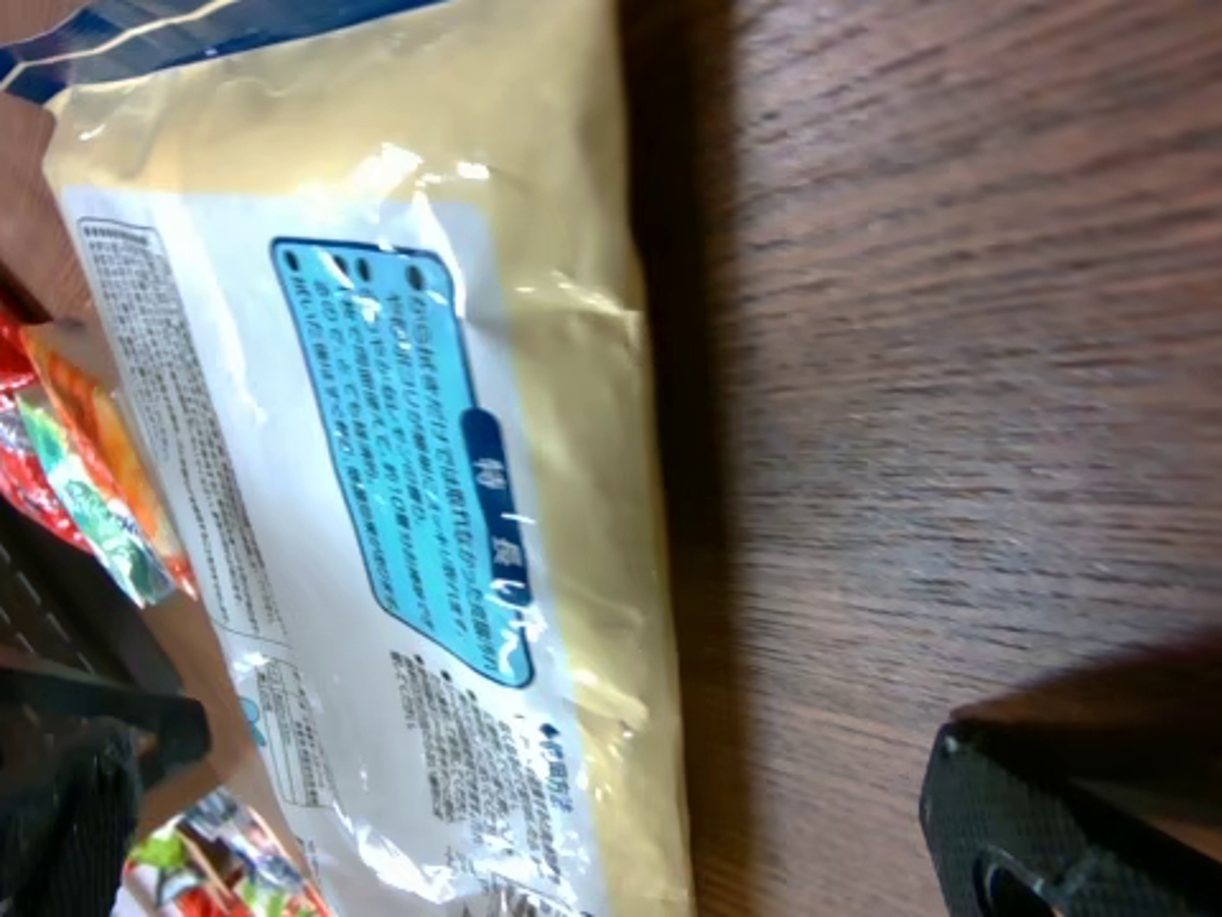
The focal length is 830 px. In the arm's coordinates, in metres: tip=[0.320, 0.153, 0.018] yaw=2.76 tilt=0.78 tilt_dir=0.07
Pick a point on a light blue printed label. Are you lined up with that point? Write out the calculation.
Light blue printed label: at (416, 441)
Where the gripper would land if lowered vertically: (621, 668)
Offset right in the image: about -0.029 m
Offset up in the image: about 0.024 m
Image right, in the arm's axes = (cos(yaw), sin(yaw)) = (cos(2.76), sin(2.76)) = (-0.928, 0.372)
Image up, in the arm's axes = (-sin(yaw), cos(yaw)) = (-0.372, -0.928)
Move = offset right * image right + offset up * image up = -0.029 * (-0.928, 0.372) + 0.024 * (-0.372, -0.928) = (0.018, -0.033) m
Goal = tip + move = (0.320, 0.153) + (0.018, -0.033) = (0.338, 0.120) m
Distance to move = sqrt(0.018^2 + (-0.033)^2) = 0.038 m
Lined up (within 0.02 m)? 0.038 >= 0.02, so no
